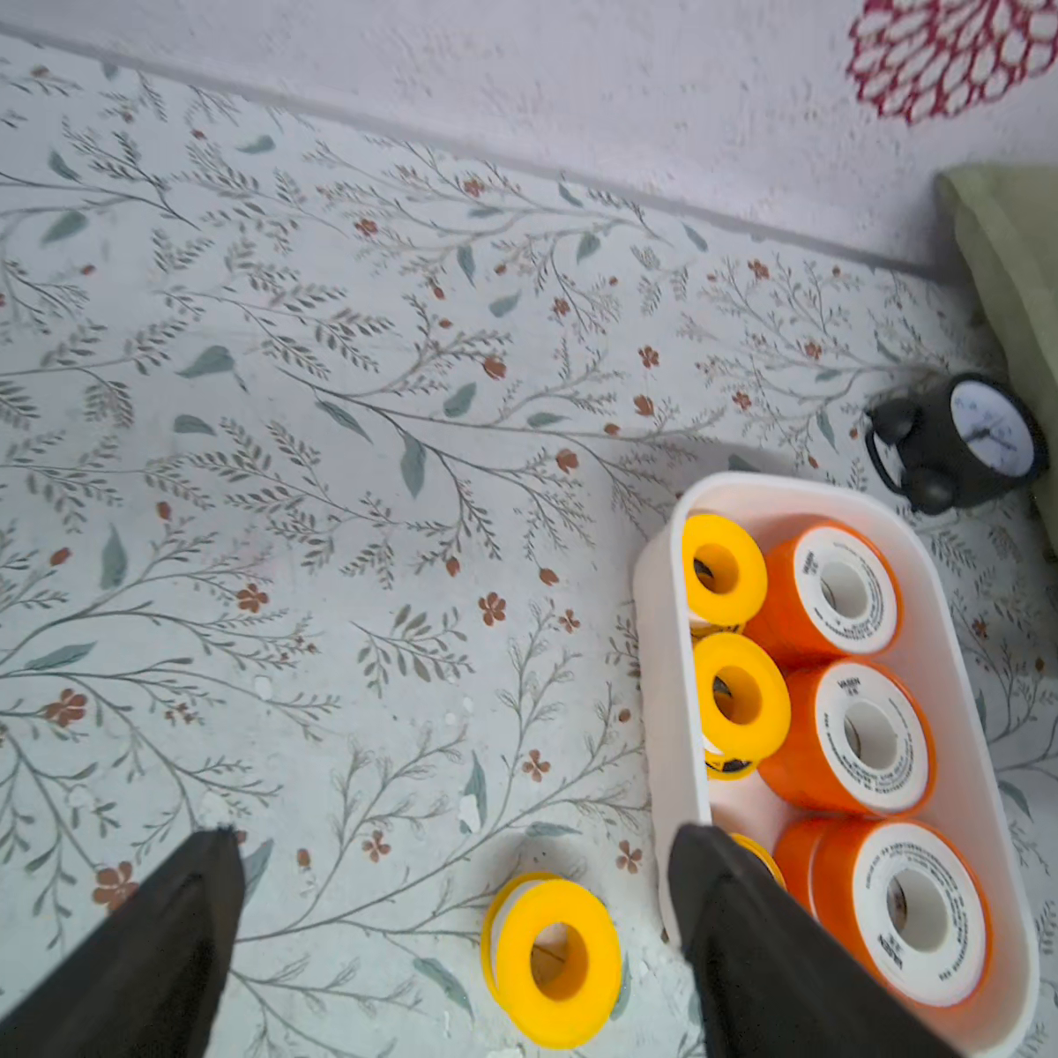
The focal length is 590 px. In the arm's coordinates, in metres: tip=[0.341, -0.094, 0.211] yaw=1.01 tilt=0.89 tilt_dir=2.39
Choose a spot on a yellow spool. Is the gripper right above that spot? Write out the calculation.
Yellow spool: pixel (562, 1008)
Where the gripper would land: (374, 812)
Offset right in the image ~ 0.081 m
Offset up in the image ~ -0.071 m
Image right, in the arm's axes = (cos(yaw), sin(yaw)) = (cos(1.01), sin(1.01)) = (0.532, 0.847)
Image up, in the arm's axes = (-sin(yaw), cos(yaw)) = (-0.847, 0.532)
Move = offset right * image right + offset up * image up = 0.081 * (0.532, 0.847) + (-0.071) * (-0.847, 0.532) = (0.103, 0.031) m
Goal = tip + move = (0.341, -0.094) + (0.103, 0.031) = (0.444, -0.063) m
Length of the move = sqrt(0.103**2 + 0.031**2) = 0.108 m
Lined up (within 0.02 m)? 0.108 >= 0.02, so no
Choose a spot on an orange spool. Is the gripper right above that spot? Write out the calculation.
Orange spool: pixel (827, 614)
Where the gripper would land: (374, 812)
Offset right in the image ~ 0.228 m
Offset up in the image ~ 0.088 m
Image right, in the arm's axes = (cos(yaw), sin(yaw)) = (cos(1.01), sin(1.01)) = (0.532, 0.847)
Image up, in the arm's axes = (-sin(yaw), cos(yaw)) = (-0.847, 0.532)
Move = offset right * image right + offset up * image up = 0.228 * (0.532, 0.847) + 0.088 * (-0.847, 0.532) = (0.047, 0.240) m
Goal = tip + move = (0.341, -0.094) + (0.047, 0.240) = (0.388, 0.146) m
Length of the move = sqrt(0.047**2 + 0.240**2) = 0.245 m
Lined up (within 0.02 m)? 0.245 >= 0.02, so no
